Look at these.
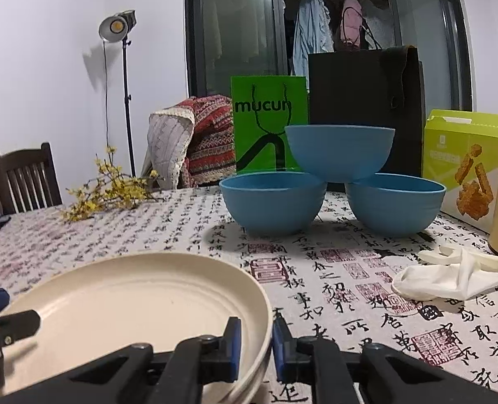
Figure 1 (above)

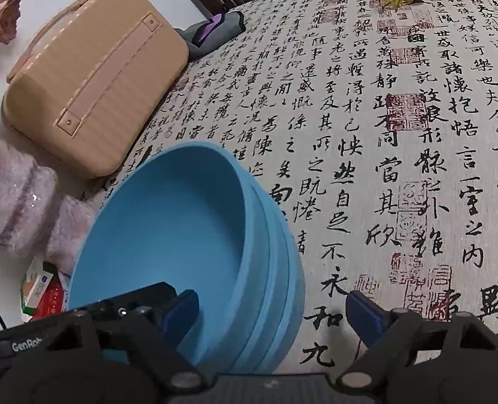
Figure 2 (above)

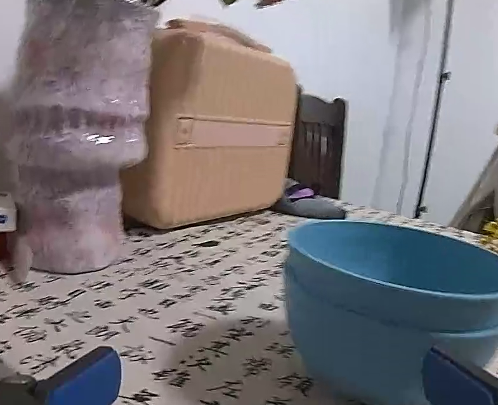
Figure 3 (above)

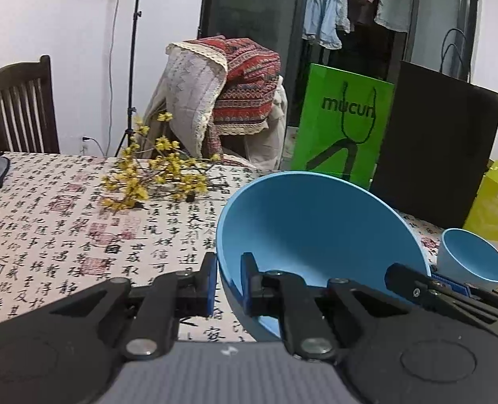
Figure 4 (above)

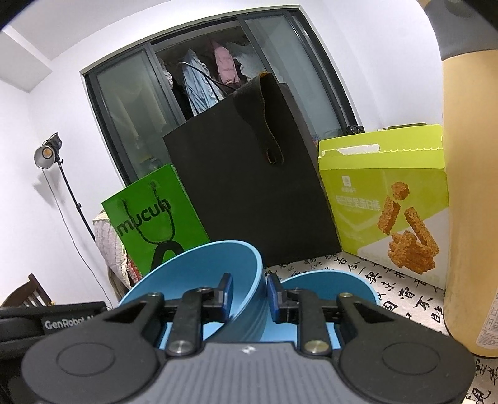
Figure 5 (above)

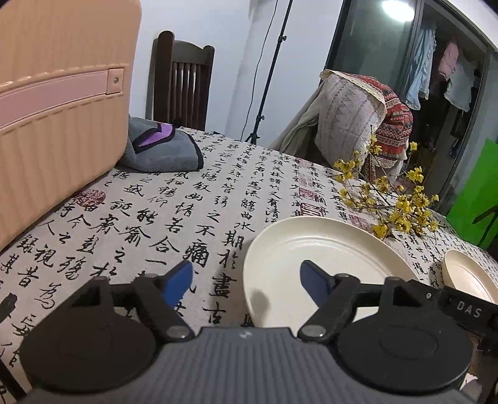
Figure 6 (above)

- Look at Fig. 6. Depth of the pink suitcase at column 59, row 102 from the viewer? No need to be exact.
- 143 mm
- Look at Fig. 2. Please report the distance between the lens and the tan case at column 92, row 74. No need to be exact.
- 372 mm
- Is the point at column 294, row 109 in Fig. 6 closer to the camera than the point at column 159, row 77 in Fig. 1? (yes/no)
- Yes
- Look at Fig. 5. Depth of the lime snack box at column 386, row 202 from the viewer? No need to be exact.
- 255 mm
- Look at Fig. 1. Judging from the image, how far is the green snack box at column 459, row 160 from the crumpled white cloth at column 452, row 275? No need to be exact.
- 306 mm
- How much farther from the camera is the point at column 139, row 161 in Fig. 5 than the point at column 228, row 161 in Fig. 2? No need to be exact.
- 1684 mm
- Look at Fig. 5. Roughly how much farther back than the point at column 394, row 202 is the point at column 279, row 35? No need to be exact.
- 1623 mm
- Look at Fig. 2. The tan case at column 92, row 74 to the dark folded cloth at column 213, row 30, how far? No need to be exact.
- 284 mm
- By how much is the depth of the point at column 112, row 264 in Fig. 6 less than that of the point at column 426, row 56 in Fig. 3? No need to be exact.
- 1799 mm
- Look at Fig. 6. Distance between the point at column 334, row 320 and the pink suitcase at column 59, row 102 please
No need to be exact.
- 250 mm
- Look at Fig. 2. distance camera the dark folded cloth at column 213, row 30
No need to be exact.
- 537 mm
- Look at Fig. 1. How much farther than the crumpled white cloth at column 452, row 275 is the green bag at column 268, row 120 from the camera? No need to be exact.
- 446 mm
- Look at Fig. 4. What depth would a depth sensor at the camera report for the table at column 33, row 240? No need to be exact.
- 376 mm
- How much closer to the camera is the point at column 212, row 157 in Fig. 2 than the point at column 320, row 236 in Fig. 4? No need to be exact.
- 106 mm
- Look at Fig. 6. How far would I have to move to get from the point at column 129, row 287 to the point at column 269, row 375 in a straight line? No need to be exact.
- 71 mm
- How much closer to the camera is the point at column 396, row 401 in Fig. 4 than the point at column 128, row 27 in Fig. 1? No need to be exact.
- 1562 mm
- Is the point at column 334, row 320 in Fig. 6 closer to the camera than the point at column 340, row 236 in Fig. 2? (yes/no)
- Yes
